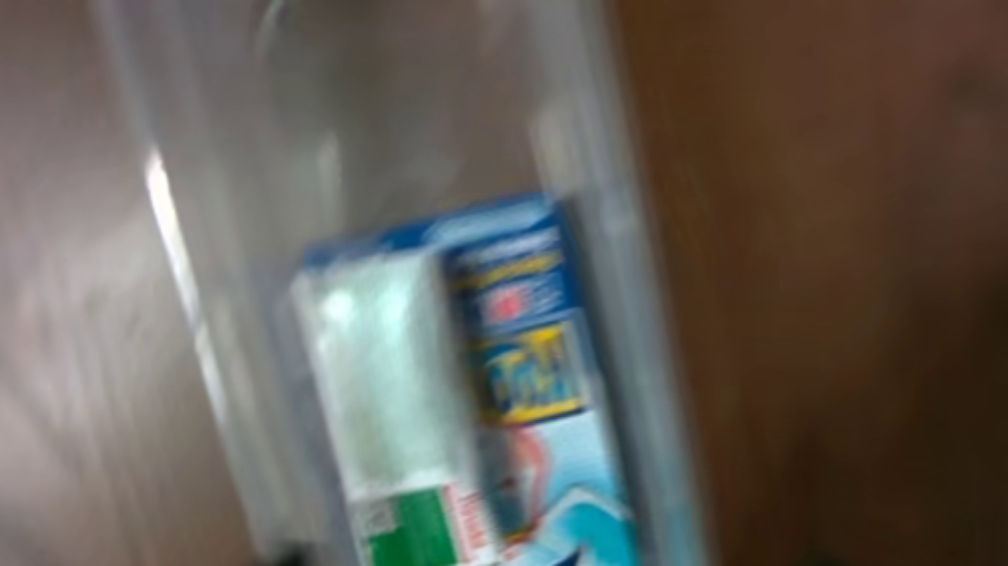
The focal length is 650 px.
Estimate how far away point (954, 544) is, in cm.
33.0
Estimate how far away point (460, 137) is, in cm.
28.8
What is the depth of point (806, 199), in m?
0.305
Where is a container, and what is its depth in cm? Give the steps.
Location: (342, 117)
Edge pixels: (211, 400), (661, 307)
Size in pixels = sqrt((661 - 211)**2 + (400 - 307)**2) = 460 px
True size ~ 20.9 cm
Distance = focal length * true size / size in pixels = 650 * 20.9 / 460 = 29.5 cm
